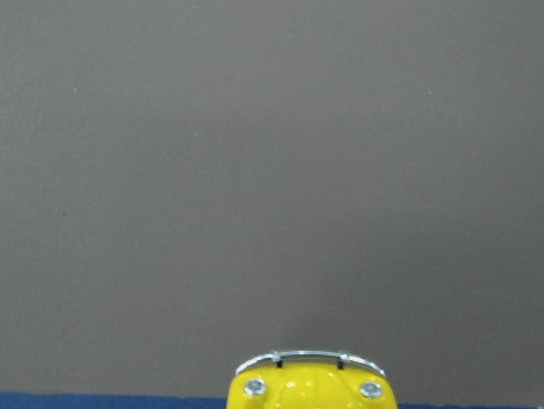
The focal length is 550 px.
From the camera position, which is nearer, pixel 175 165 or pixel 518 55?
pixel 175 165

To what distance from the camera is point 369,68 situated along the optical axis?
0.233m

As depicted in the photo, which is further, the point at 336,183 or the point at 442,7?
the point at 442,7

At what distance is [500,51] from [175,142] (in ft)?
0.472

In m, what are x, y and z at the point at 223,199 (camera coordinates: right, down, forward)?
(-0.018, -0.002, 0.211)

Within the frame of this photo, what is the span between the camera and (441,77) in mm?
234

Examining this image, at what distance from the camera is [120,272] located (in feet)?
0.653

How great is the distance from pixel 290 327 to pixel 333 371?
5.0cm

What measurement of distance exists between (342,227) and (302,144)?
0.122 feet

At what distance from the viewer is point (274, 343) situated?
0.638 ft

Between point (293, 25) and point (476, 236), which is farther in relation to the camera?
point (293, 25)

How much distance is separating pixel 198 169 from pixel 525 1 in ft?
0.539

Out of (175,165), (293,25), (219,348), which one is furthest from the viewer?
(293,25)

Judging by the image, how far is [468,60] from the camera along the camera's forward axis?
0.778 feet

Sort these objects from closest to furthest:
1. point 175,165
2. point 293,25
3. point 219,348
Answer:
point 219,348 < point 175,165 < point 293,25

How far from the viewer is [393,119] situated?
22.6cm

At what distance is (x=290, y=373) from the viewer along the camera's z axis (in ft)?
0.478

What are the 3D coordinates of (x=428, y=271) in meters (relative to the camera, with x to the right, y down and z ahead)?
(0.059, 0.025, 0.207)

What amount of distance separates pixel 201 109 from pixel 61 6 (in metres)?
0.076

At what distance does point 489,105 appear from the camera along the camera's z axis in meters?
0.231

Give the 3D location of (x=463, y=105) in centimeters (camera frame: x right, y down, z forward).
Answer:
(7.9, -4.1, 23.0)

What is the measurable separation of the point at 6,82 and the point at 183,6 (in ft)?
0.257

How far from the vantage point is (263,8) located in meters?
0.239
